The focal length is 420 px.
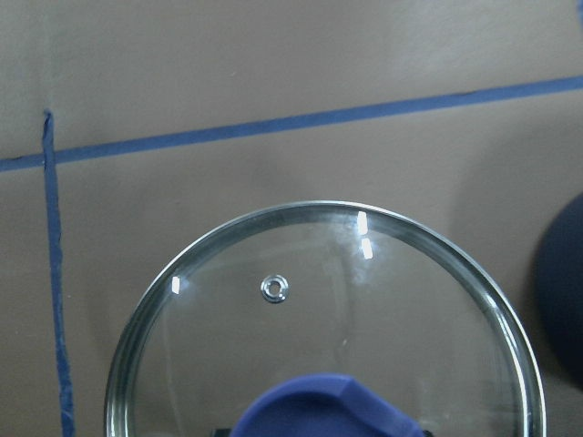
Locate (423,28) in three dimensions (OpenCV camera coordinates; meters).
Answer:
(0.096, -0.141, 0.310)

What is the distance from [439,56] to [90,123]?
261 millimetres

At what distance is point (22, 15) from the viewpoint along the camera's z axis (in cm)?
32.8

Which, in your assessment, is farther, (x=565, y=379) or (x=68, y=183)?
(x=68, y=183)

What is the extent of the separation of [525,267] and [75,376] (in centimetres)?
31.8

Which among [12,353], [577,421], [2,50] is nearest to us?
[577,421]

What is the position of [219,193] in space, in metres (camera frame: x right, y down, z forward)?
(-0.052, -0.020, 0.303)

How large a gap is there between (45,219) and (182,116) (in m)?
0.13

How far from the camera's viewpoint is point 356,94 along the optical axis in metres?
0.31

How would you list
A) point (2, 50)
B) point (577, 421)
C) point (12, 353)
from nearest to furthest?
1. point (577, 421)
2. point (12, 353)
3. point (2, 50)

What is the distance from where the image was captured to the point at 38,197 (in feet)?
1.02

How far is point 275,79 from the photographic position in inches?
12.26

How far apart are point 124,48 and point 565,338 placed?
0.37m

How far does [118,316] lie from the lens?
29.7 centimetres

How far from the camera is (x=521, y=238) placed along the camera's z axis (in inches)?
11.39

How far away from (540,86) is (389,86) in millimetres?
107

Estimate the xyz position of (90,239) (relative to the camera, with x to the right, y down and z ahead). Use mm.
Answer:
(-145, 14, 305)

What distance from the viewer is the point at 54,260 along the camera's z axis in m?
0.30

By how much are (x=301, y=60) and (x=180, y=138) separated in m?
0.10

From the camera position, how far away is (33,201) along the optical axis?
1.018 feet

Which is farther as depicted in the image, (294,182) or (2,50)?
(2,50)

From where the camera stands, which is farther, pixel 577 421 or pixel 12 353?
pixel 12 353

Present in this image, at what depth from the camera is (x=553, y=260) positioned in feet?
0.92
